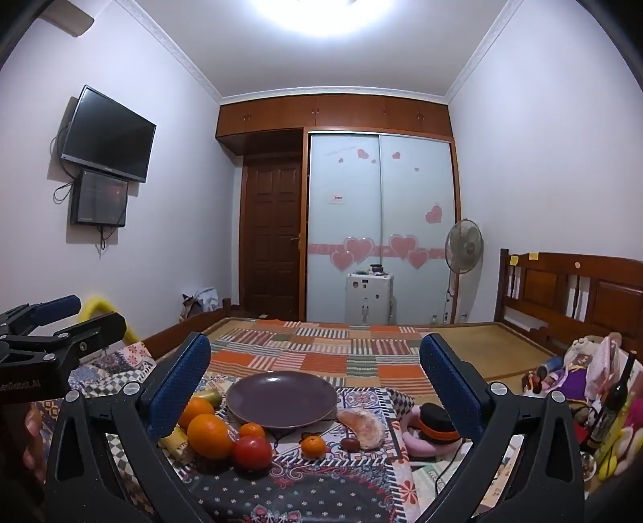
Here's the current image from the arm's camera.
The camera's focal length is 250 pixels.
Operator: Estimate the camera's range to the point at (471, 294). Give it in m. Digits only.
Robot: 1.85
Operator: depth of the point at (393, 336)
Give it in m. Digits only.
Robot: 1.30
Operator: I want to know how far the point at (371, 257) is from the camera. Give it in m. Digits only.
Robot: 2.29
Operator: From the camera's viewpoint, is the point at (223, 290) closer in than the point at (269, 419)?
Robot: no
